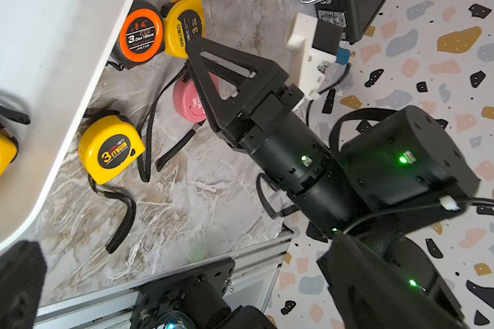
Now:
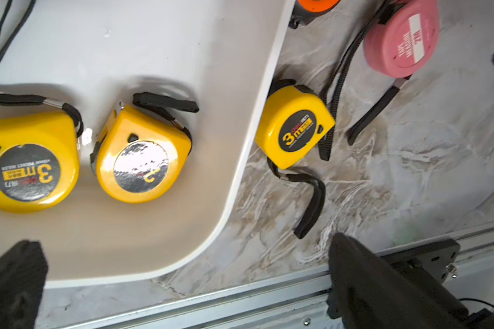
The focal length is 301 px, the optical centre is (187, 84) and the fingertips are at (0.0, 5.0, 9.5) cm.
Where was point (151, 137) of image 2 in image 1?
out of view
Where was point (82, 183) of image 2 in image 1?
out of view
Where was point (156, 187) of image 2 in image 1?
out of view
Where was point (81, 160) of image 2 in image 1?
out of view
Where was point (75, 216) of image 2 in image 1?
out of view
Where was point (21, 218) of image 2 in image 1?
out of view
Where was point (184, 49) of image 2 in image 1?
[25, 68]
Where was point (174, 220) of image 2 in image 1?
out of view
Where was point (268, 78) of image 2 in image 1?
[85, 101]
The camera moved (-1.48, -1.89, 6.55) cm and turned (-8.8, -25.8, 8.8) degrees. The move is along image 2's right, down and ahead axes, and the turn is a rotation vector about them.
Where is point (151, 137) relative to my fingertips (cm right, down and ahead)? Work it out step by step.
Same point in image 1: out of view, so can't triangulate
Depth by eye ≈ 19.3 cm
Right of the camera ≈ -2.3 cm
Down from the camera ≈ 3.2 cm
From the fingertips = (right, down, depth) − fingertips = (-2.3, 3.2, 19.3) − (0.0, 5.0, 9.5) = (-2.3, -1.8, 9.8) cm
If I closed now, would that point be between the fingertips? no
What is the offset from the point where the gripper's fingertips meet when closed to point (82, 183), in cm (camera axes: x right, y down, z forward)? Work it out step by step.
Same point in image 1: out of view, so can't triangulate
Depth by eye ≈ 20.9 cm
Right of the camera ≈ -7.3 cm
Down from the camera ≈ 6.5 cm
From the fingertips = (right, down, depth) − fingertips = (-7.3, 6.5, 20.9) − (0.0, 5.0, 9.5) = (-7.3, 1.5, 11.4) cm
If I closed now, would that point be between the fingertips? no
